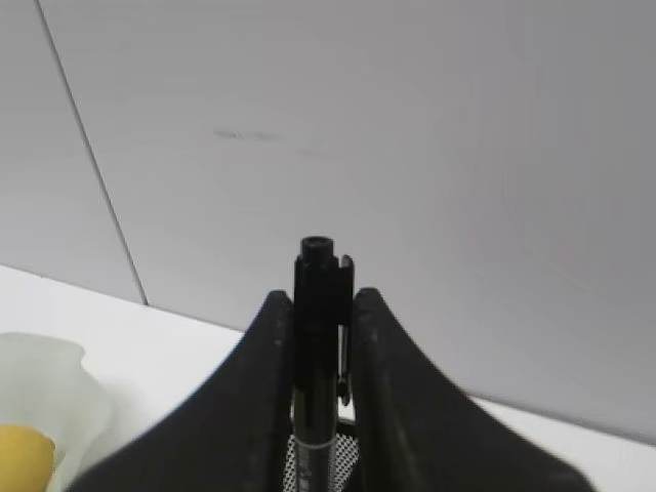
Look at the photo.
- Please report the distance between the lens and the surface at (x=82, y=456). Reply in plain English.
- Roughly 259 mm from the viewpoint.
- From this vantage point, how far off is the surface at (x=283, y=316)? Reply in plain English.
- 103 mm or so.
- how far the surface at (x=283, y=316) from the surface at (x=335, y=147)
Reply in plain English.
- approx 178 mm
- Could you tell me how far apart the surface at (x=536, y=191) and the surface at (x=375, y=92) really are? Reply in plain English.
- About 90 mm.
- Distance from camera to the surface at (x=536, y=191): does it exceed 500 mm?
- no
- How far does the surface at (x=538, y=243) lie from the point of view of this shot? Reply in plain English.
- That's 255 mm.
